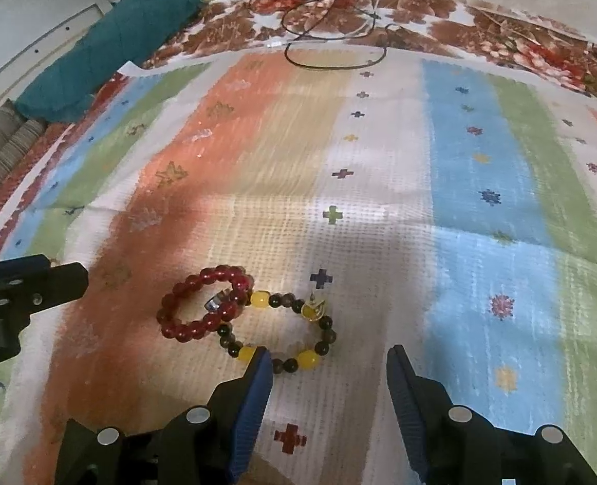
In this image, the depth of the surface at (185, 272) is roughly 25.6 cm.
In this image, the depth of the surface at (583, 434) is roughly 12.2 cm.
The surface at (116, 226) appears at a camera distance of 30.2 cm.
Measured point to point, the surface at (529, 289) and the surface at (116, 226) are 39.6 cm apart.
